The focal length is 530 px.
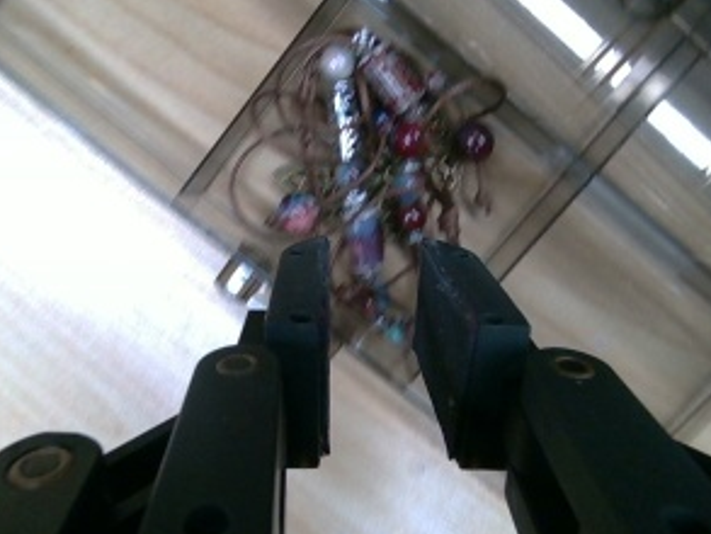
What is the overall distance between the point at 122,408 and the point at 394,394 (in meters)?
0.078

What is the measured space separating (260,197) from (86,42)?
61 millimetres

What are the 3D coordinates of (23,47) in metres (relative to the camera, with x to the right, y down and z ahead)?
(-0.087, -0.058, 0.133)

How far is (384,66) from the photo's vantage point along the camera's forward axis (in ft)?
0.432

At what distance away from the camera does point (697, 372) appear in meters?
0.152

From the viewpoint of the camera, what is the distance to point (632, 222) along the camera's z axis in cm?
14.5

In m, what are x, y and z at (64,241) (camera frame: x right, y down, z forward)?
(-0.080, -0.007, 0.140)

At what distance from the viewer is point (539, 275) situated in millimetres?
146

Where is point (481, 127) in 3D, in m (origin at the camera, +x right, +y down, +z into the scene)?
(0.033, -0.036, 0.138)

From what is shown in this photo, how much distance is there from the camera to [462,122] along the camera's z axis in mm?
139

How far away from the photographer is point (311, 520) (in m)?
0.154

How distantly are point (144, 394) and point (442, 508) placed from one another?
93 mm

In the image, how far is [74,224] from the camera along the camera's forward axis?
0.140m

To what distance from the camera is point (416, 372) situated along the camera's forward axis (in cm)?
14.9

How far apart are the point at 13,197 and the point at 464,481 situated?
150mm

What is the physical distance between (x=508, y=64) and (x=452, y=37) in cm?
1.6

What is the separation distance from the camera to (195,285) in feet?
0.471
